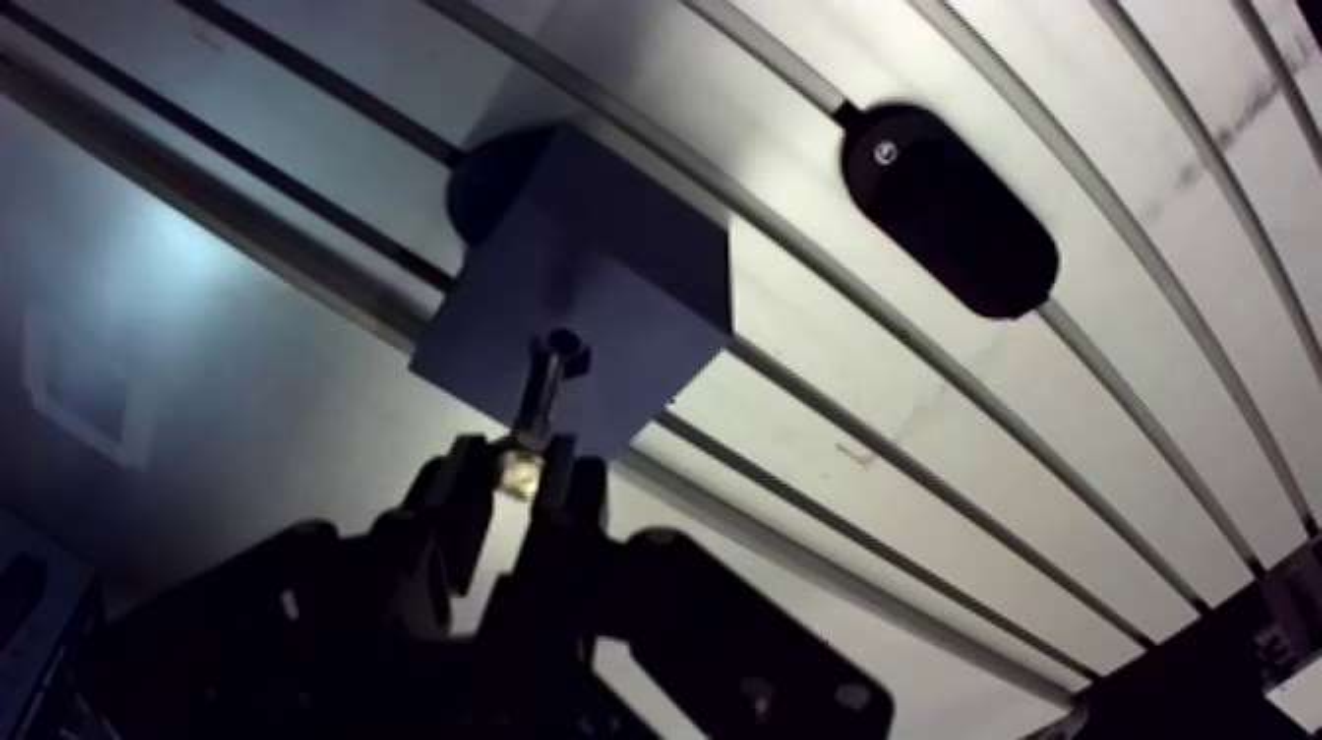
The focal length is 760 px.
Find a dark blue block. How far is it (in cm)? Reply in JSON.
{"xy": [599, 258], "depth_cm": 20.7}
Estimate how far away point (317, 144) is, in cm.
25.9
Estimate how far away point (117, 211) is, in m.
0.264
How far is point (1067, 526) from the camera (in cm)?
36.4
